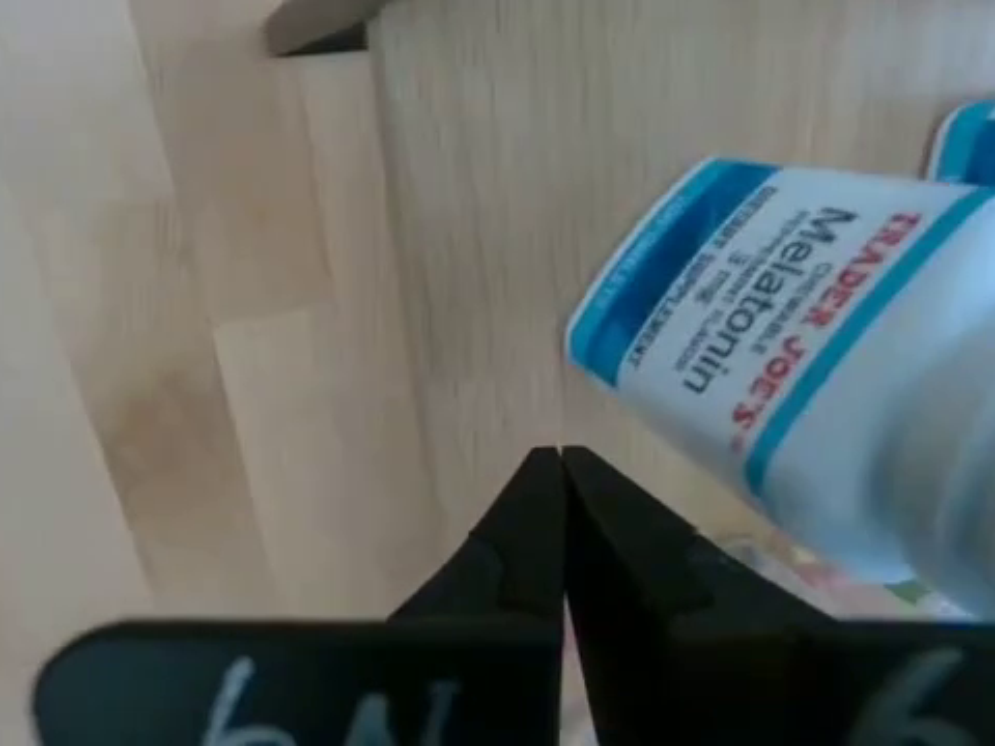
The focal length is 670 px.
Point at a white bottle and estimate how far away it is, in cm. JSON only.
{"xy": [861, 330], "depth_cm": 7.9}
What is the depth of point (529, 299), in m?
0.125
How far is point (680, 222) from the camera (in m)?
0.113
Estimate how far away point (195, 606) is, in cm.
28.5
